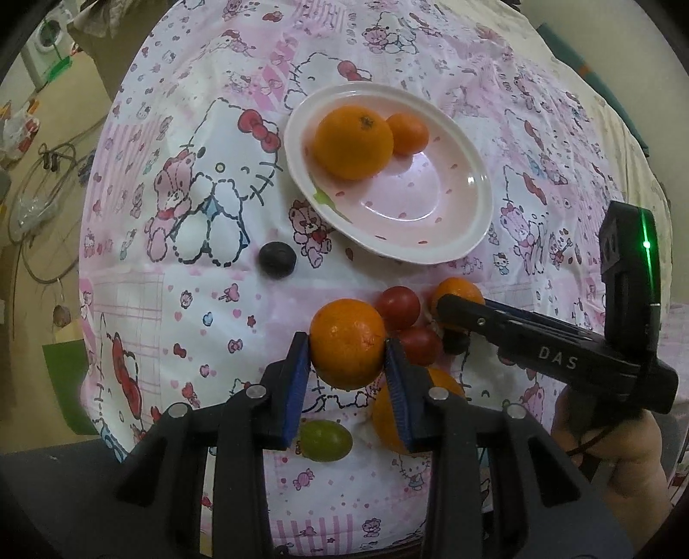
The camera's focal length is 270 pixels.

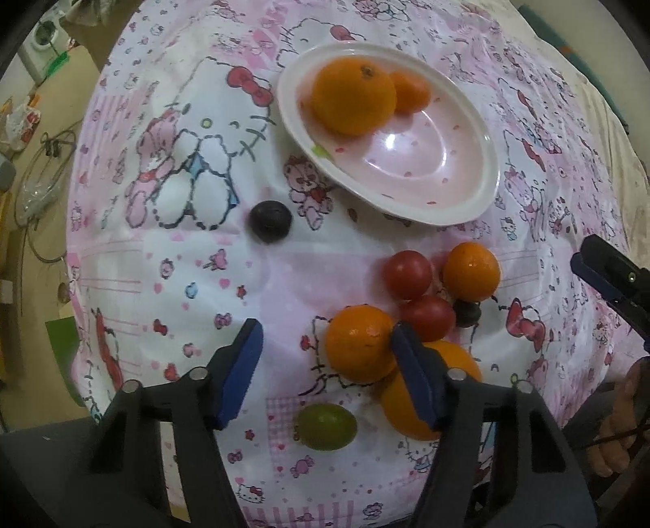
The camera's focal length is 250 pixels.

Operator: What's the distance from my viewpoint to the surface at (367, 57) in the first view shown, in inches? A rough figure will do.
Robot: 10
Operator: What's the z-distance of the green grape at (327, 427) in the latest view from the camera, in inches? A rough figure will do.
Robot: 4
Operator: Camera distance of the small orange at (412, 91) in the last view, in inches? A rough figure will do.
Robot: 7
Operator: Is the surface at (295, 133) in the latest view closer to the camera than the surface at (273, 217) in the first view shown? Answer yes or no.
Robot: Yes
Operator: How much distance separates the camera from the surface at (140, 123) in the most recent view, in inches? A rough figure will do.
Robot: 5
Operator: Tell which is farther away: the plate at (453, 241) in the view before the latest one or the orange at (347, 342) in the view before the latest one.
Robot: plate
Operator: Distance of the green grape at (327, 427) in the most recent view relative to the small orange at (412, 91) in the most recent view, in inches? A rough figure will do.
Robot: 10
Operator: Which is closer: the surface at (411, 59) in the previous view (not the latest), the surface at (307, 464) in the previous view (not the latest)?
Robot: surface at (307, 464) in the previous view (not the latest)
